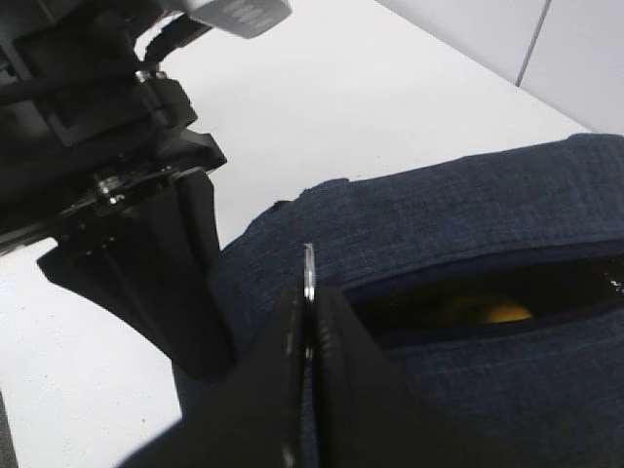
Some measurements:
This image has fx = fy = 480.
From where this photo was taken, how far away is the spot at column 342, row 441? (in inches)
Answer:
Depth: 2.4 in.
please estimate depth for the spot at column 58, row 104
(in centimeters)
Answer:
Depth: 15.8 cm.
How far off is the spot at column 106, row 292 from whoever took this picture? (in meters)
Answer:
0.175 m.
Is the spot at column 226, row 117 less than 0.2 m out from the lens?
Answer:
No.
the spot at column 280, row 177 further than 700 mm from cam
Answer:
No.
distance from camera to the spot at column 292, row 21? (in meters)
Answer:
I'd estimate 0.702 m.
